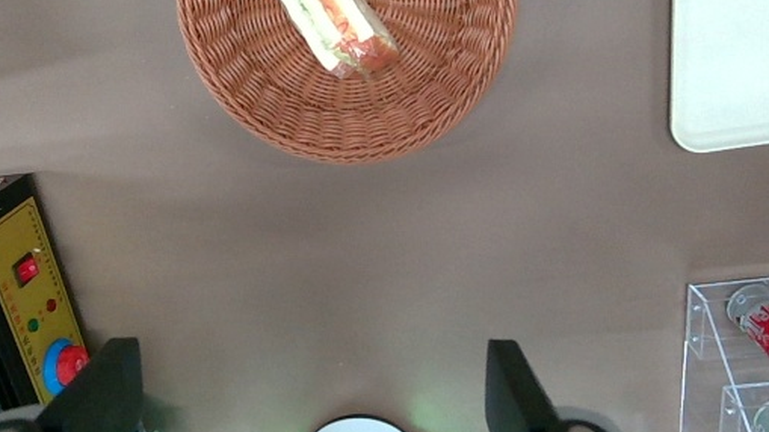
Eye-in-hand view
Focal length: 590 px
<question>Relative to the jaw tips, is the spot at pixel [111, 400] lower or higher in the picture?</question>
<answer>In the picture, the spot at pixel [111, 400] appears lower than the jaw tips.</answer>
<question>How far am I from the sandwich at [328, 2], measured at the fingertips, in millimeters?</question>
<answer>I'd put it at 341 millimeters.</answer>
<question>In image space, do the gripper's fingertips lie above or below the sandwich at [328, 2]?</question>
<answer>The gripper's fingertips appear below the sandwich at [328, 2] in the picture.</answer>
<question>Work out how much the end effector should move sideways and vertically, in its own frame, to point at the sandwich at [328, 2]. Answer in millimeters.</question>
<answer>The gripper should go 12 millimeters left and 125 millimeters up.</answer>
